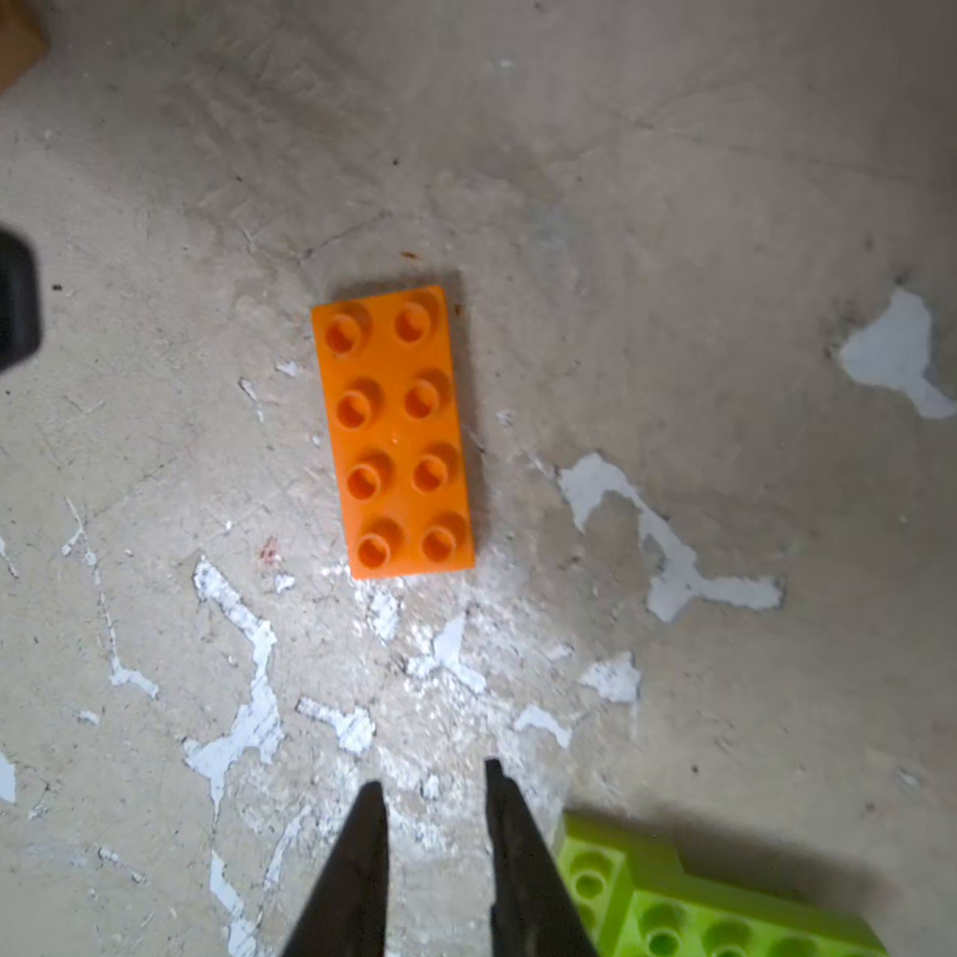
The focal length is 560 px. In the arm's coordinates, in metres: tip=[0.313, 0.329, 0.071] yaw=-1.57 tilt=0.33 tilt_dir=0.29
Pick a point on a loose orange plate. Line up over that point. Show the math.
Loose orange plate: at (393, 429)
Going straight down, the gripper lands at: (457, 660)
Gap right in the picture ≈ -0.016 m
Gap up in the picture ≈ 0.058 m
Picture right, in the arm's axes = (cos(yaw), sin(yaw)) = (cos(-1.57), sin(-1.57)) = (0.001, -1.000)
Picture up, in the arm's axes = (-sin(yaw), cos(yaw)) = (1.000, 0.001)
Move = gap right × picture right + gap up × picture up = -0.016 × (0.001, -1.000) + 0.058 × (1.000, 0.001) = (0.058, 0.016) m
New position = tip + move = (0.313, 0.329) + (0.058, 0.016) = (0.371, 0.345) m
Length of the move = √(0.058² + 0.016²) = 0.060 m
Already lined up (within 0.02 m)? 0.060 ≥ 0.02, so no
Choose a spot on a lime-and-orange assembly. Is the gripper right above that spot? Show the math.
Lime-and-orange assembly: at (725, 930)
Going straight down, the gripper lands at: (457, 660)
Gap right in the picture ≈ 0.067 m
Gap up in the picture ≈ -0.055 m
Picture right, in the arm's axes = (cos(yaw), sin(yaw)) = (cos(-1.57), sin(-1.57)) = (0.001, -1.000)
Picture up, in the arm's axes = (-sin(yaw), cos(yaw)) = (1.000, 0.001)
Move = gap right × picture right + gap up × picture up = 0.067 × (0.001, -1.000) + (-0.055) × (1.000, 0.001) = (-0.055, -0.067) m
New position = tip + move = (0.313, 0.329) + (-0.055, -0.067) = (0.258, 0.262) m
Length of the move = √((-0.055)² + (-0.067)²) = 0.087 m
Lined up (within 0.02 m)? 0.087 ≥ 0.02, so no
